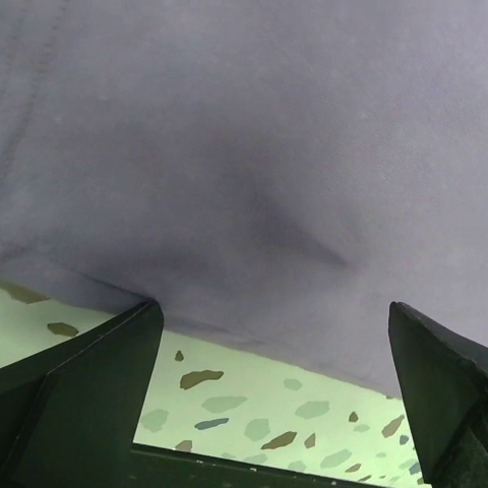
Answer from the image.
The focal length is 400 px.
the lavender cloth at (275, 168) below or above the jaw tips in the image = above
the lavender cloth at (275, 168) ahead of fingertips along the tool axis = 3.0 cm
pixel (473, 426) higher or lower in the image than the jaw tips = lower
